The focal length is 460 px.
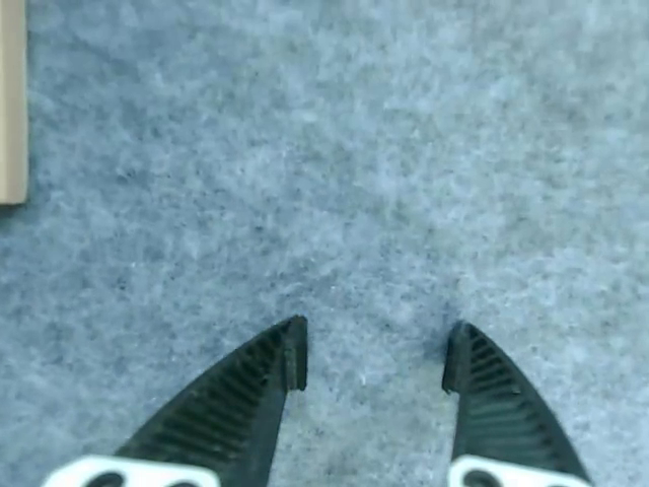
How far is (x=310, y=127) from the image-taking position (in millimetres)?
113

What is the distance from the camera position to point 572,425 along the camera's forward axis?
0.123 m

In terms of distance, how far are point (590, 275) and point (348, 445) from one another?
7.7 cm

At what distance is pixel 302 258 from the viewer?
4.59 inches

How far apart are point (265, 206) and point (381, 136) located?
0.034m

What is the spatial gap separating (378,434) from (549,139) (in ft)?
0.287

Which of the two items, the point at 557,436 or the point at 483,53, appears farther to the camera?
the point at 483,53

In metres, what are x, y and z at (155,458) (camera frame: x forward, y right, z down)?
(0.077, -0.030, 0.036)

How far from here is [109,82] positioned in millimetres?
112

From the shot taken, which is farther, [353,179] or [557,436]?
[353,179]

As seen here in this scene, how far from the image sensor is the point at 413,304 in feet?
0.389

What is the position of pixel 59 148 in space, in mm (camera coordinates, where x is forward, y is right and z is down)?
(114, -68, -24)

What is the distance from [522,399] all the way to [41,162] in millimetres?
124

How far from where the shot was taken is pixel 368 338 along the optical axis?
11.9cm

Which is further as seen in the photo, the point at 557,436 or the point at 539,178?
the point at 539,178

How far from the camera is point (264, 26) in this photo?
110 millimetres

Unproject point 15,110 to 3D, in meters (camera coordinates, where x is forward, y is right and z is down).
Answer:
(0.110, -0.077, -0.032)

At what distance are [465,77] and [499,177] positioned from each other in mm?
26

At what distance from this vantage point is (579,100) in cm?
11.2

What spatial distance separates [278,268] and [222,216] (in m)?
0.019

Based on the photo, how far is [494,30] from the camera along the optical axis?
11.0 cm
